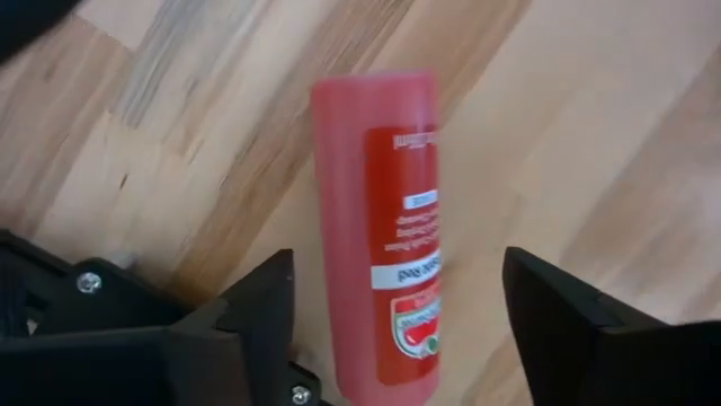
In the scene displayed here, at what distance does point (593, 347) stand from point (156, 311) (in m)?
0.178

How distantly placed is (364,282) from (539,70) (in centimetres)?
13.2

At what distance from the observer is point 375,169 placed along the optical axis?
13.5 centimetres

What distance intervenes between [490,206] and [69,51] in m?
0.211

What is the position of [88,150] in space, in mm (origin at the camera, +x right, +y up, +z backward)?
(-129, 26, -170)

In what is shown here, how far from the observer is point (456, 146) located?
0.182m

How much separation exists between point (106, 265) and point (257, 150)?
0.088m

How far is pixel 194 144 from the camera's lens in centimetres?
17.3

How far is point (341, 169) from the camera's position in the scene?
138 mm

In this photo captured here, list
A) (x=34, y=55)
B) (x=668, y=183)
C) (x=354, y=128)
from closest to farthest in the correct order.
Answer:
1. (x=354, y=128)
2. (x=34, y=55)
3. (x=668, y=183)

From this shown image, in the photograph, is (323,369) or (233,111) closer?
(233,111)

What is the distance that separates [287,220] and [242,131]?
48mm

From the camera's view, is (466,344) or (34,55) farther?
(466,344)

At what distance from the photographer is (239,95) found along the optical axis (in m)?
0.169

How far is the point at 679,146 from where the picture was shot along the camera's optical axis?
7.49 inches

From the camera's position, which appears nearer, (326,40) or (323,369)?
(326,40)

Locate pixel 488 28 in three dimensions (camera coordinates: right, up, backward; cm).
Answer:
(5.9, 8.3, -17.0)

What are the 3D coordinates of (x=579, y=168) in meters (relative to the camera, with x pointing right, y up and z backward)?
(0.113, 0.020, -0.189)

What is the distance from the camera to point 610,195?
0.194 metres

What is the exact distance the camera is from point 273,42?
165 mm

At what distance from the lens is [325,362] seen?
0.206 m

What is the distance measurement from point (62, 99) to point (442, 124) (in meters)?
0.176

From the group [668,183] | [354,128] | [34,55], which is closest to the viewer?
[354,128]
